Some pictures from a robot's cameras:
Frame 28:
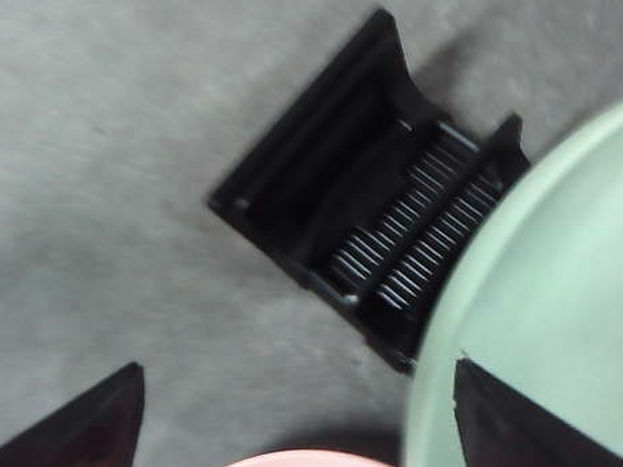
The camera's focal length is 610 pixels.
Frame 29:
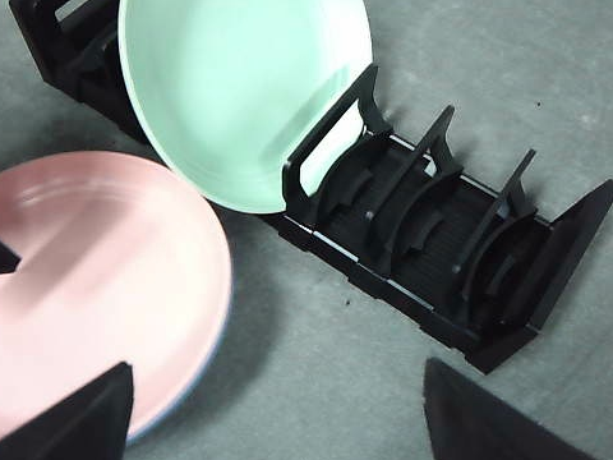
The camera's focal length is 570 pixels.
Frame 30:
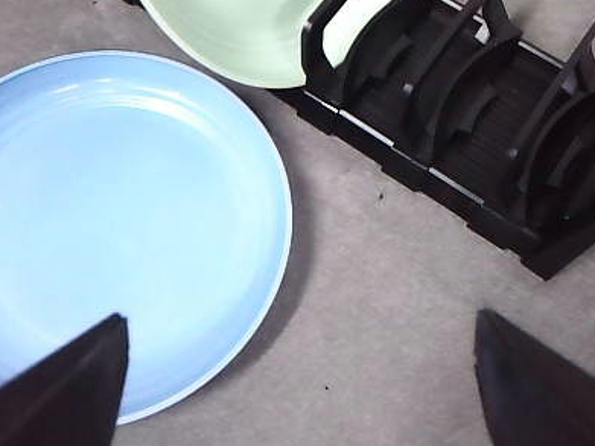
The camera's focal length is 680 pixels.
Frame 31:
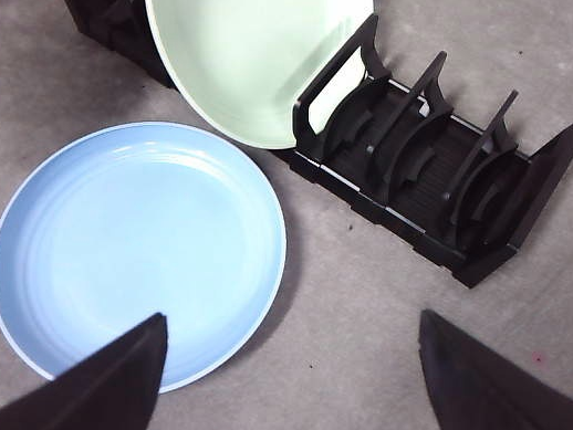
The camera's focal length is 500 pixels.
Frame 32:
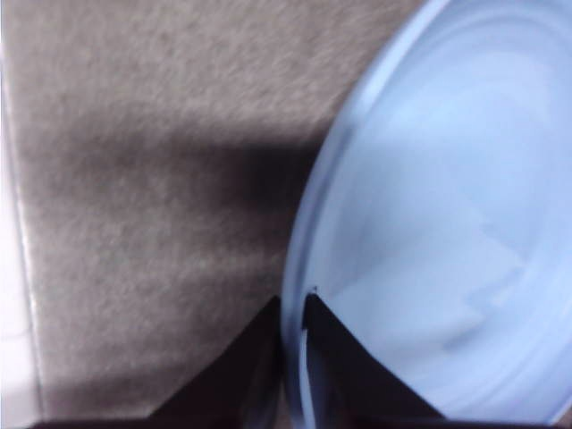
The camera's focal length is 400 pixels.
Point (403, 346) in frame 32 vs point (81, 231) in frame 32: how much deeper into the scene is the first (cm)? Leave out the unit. 3.7
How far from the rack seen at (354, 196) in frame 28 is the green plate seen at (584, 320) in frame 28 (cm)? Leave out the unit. 12.3
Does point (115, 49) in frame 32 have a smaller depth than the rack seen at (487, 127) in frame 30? Yep.
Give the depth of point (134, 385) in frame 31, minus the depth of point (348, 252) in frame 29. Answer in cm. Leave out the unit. -28.1
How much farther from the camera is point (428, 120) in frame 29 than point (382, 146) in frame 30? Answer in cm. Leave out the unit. 9.0
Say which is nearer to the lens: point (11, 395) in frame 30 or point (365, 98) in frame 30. point (11, 395) in frame 30
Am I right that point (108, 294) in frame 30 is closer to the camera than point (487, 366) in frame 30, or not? Nope.
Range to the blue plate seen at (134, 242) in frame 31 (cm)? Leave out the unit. 36.5
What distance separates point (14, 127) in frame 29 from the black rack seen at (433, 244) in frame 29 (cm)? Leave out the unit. 32.5
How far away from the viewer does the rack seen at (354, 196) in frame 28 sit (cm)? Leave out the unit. 29.6
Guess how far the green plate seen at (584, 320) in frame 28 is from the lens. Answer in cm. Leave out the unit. 20.4
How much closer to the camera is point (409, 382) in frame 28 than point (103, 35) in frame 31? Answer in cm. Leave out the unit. 13.1
